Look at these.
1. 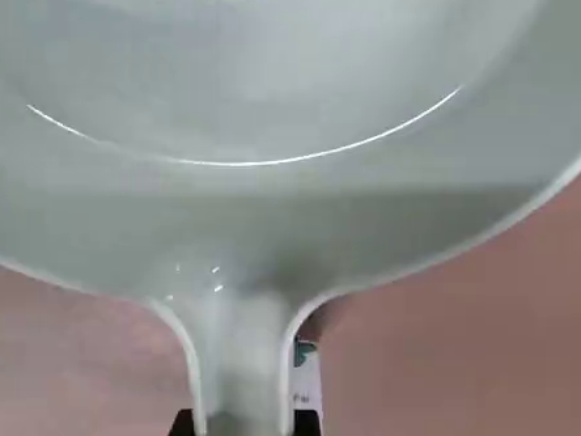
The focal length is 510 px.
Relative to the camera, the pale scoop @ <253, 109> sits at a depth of 178 millimetres.
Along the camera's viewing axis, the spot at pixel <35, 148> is 159 millimetres out.
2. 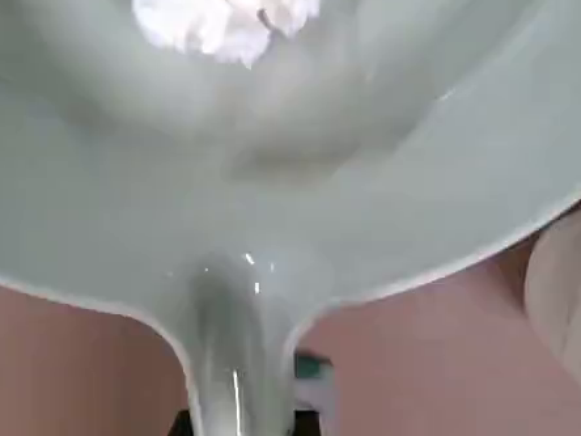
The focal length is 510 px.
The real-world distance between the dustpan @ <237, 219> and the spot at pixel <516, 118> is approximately 90 millimetres.
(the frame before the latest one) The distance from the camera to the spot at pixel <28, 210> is 142 millimetres.
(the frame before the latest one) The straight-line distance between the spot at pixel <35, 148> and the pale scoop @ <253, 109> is 71 millimetres.
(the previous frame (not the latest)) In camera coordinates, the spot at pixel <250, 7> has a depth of 170 millimetres.
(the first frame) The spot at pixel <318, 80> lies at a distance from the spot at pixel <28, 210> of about 101 millimetres.
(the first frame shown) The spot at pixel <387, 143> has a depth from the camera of 174 millimetres.
